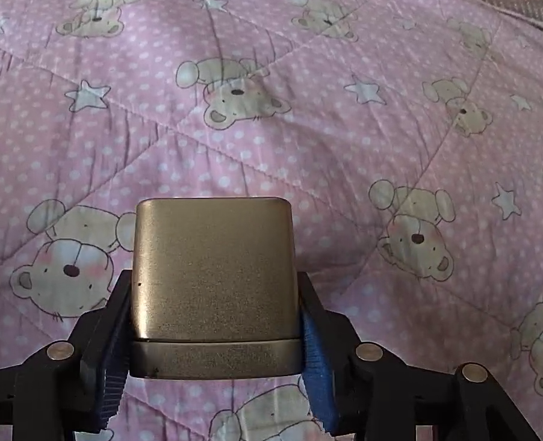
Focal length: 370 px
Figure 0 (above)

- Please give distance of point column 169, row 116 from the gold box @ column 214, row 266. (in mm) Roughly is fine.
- 117 mm
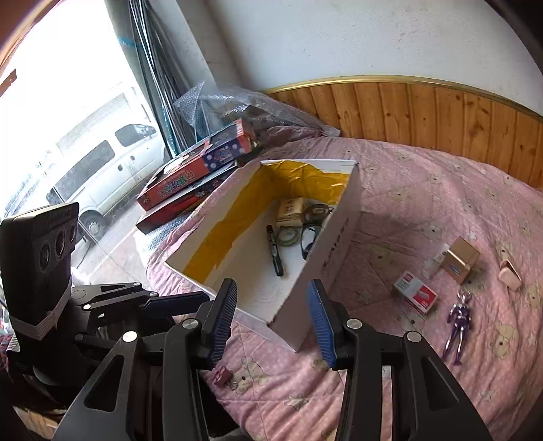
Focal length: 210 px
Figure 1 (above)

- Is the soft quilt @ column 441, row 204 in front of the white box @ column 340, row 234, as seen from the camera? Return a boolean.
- False
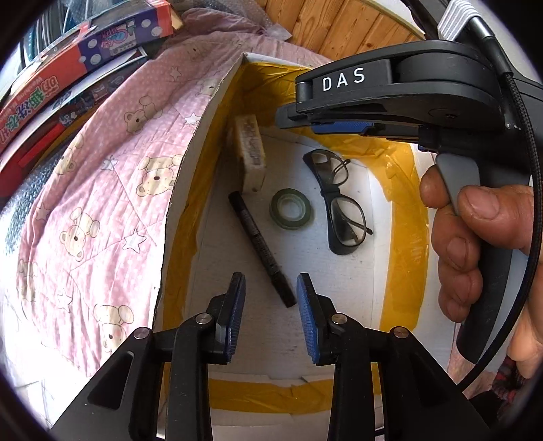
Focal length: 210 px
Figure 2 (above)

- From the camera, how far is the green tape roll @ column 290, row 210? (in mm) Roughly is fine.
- 236 mm
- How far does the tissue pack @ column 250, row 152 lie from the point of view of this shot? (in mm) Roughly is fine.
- 186 mm
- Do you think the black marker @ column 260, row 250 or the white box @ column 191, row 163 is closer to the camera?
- The white box
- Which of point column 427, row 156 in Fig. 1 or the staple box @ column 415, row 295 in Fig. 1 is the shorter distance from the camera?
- The staple box @ column 415, row 295 in Fig. 1
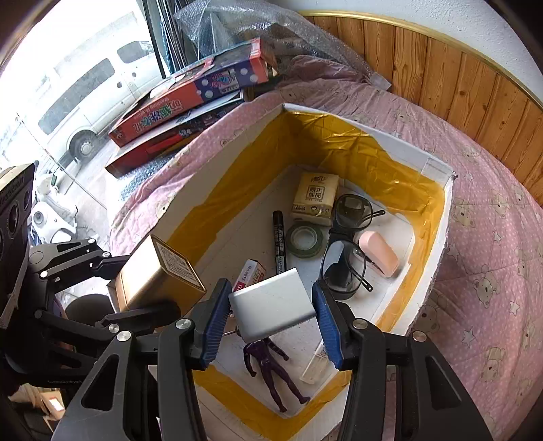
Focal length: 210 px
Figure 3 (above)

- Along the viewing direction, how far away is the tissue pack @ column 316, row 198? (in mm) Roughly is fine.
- 266 mm
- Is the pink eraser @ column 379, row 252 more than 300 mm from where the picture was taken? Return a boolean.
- False
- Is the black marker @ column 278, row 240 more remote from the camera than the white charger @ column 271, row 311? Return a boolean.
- True
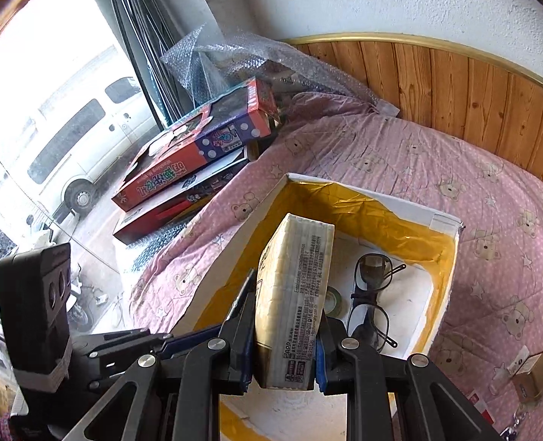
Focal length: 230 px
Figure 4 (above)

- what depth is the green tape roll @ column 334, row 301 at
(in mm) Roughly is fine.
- 284 mm
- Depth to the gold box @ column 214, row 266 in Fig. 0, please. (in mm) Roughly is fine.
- 103 mm
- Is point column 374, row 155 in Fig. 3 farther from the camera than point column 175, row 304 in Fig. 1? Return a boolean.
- True
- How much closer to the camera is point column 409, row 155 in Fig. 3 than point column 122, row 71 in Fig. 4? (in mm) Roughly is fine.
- 2651 mm
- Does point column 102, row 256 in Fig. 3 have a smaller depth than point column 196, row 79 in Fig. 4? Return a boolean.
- True
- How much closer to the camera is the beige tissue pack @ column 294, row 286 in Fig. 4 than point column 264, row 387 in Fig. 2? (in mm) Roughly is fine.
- 59 mm
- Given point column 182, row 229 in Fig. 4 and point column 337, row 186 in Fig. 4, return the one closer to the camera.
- Point column 337, row 186 in Fig. 4
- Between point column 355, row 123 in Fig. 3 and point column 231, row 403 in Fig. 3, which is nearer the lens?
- Point column 231, row 403 in Fig. 3
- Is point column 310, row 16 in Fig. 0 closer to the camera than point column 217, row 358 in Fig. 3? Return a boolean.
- False
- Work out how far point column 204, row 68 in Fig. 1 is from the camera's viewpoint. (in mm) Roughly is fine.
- 706 mm
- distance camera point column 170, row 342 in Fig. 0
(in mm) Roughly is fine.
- 94 mm
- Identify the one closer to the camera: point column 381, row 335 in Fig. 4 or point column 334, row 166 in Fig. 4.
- Point column 381, row 335 in Fig. 4
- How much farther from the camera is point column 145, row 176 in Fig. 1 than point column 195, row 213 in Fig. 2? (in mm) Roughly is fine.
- 3867 mm
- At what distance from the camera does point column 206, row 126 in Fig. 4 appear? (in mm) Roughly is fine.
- 514 mm
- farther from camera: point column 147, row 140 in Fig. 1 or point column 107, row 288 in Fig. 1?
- Point column 147, row 140 in Fig. 1
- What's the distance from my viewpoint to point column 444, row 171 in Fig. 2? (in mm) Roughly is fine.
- 65 mm
